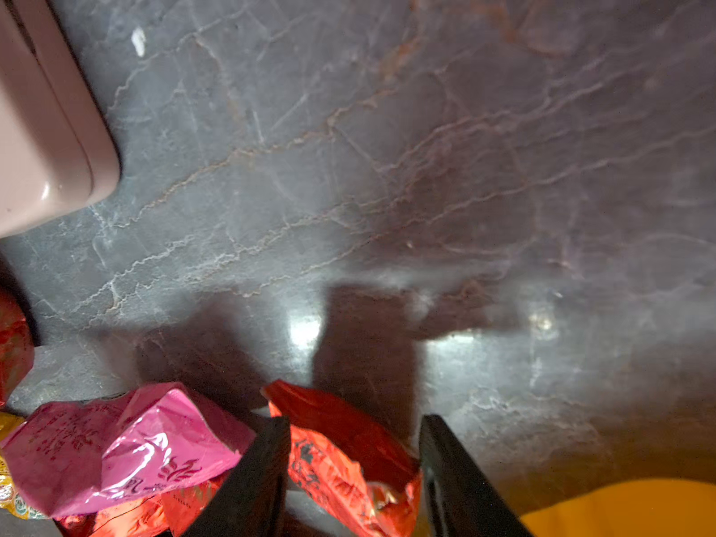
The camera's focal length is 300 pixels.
What depth does the camera see the spot at <245, 355> at in mm? About 144 mm.
What depth does the camera see the spot at <535, 507> at in mm? About 134 mm.
What depth does the camera see the spot at <545, 98> at in mm? About 81 mm.
What depth does the camera see the spot at <89, 377> at in mm? About 185 mm.
What depth does the camera see the spot at <6, 258> at in mm? About 162 mm.
What depth does the camera see the spot at <240, 226> at in mm? About 118 mm.
Please tell me the depth of the spot at <43, 325> as seen from the camera. Measure in mm. Looks like 177 mm.
how far is the spot at <245, 355> from the spot at <89, 377> in real life
Measure in mm. Straight line: 124 mm.
